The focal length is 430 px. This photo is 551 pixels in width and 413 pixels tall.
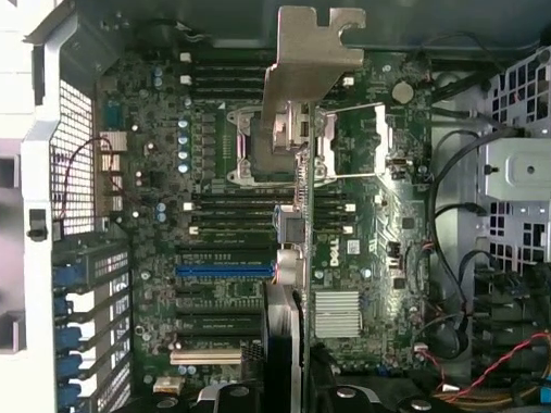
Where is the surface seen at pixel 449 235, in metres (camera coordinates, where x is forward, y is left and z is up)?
(0.428, -0.173, -0.029)

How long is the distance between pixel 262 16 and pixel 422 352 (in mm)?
331

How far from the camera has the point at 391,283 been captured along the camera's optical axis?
0.41m

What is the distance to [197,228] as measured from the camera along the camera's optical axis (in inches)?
14.99

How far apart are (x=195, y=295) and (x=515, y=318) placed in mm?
275

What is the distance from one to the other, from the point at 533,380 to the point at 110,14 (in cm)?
39.6

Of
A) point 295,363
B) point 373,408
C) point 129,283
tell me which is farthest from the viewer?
point 129,283

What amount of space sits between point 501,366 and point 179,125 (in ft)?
1.12

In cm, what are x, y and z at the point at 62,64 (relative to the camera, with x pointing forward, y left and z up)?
(27.7, 13.8, 9.2)

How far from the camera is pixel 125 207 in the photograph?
39.5 centimetres

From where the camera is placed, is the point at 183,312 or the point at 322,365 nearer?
the point at 322,365

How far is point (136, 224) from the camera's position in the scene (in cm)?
39.9

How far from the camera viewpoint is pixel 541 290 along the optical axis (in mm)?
329

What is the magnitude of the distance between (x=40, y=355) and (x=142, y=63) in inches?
10.65

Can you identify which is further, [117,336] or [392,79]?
[392,79]

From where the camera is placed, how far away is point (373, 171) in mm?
408

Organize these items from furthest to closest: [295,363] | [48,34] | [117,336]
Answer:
[117,336] > [48,34] > [295,363]

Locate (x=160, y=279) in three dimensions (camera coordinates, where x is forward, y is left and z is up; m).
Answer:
(0.401, 0.109, -0.070)

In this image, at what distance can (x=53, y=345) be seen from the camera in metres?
0.25

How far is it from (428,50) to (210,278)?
29.9 centimetres

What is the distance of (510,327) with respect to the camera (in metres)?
0.34

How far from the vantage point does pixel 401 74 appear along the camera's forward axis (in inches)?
16.21
